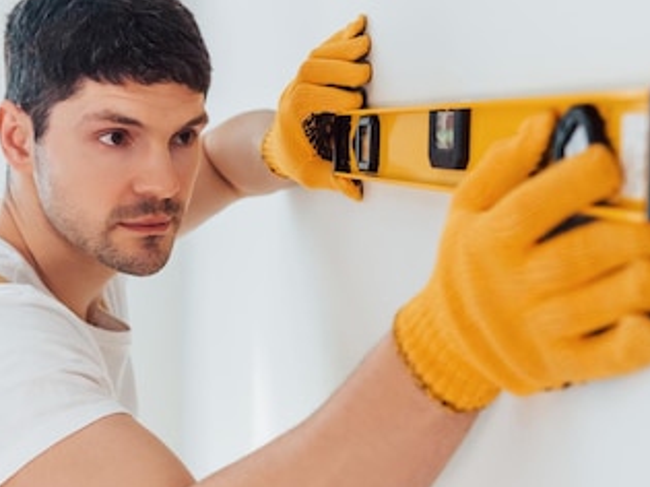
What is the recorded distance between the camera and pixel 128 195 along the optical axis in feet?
4.21

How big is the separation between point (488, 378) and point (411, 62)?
0.43 meters

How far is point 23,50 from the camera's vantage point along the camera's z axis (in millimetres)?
1320

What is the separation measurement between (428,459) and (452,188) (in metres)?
0.22

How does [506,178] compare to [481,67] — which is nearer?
[506,178]

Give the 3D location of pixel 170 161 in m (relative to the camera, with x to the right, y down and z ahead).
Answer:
(-0.20, -0.11, 1.29)

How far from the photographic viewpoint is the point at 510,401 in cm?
82

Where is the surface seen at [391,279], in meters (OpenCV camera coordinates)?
(0.07, 0.04, 1.07)

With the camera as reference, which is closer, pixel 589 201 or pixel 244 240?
pixel 589 201

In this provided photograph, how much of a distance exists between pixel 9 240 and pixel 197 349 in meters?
1.02

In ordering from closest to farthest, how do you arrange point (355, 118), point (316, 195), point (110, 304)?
point (355, 118), point (316, 195), point (110, 304)

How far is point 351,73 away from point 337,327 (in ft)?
1.03

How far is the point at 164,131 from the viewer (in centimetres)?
127

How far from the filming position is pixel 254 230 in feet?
5.73

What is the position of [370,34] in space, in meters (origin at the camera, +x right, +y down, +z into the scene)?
(0.05, -0.24, 1.14)

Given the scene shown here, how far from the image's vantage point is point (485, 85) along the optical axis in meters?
0.85

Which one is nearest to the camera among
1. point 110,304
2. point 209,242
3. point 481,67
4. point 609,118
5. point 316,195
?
point 609,118

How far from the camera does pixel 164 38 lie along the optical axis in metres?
1.25

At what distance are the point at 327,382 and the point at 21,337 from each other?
425 millimetres

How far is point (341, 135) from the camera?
1.19 metres

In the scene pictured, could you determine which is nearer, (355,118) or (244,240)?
(355,118)

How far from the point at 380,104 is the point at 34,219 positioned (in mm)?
517

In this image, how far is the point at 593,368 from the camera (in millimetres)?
650
